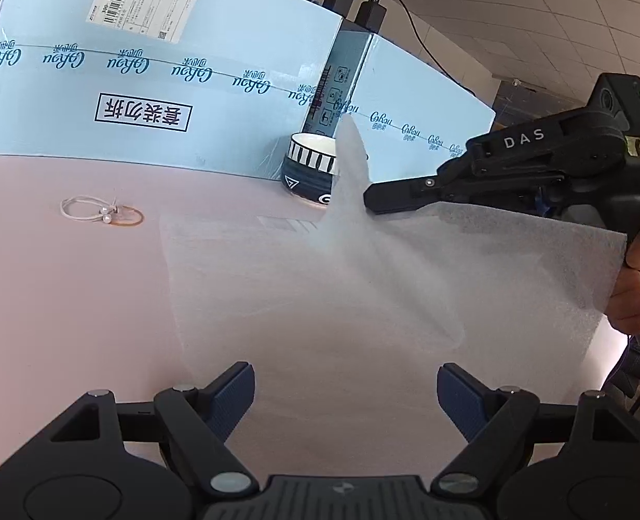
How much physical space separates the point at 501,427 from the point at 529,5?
4316mm

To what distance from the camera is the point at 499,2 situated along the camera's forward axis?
3.138m

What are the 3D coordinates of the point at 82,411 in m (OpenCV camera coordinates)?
(-0.061, 0.037, 0.080)

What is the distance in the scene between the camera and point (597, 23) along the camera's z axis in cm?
238.8

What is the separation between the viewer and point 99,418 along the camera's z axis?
0.078 m

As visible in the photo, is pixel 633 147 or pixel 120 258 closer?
pixel 633 147

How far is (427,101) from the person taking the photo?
70.2cm

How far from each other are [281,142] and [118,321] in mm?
437

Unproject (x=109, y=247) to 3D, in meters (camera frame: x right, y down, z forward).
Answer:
(-0.155, -0.010, 0.256)

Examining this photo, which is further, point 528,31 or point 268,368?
point 528,31

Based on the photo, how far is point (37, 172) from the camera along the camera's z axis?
34.1 centimetres

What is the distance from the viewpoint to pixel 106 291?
21.0 centimetres

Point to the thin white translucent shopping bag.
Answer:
(395, 282)

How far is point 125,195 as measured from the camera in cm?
35.7

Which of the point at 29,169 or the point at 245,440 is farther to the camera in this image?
the point at 29,169

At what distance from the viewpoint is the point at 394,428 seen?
0.183 m

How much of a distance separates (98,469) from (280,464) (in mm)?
103

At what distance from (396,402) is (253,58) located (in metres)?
0.473
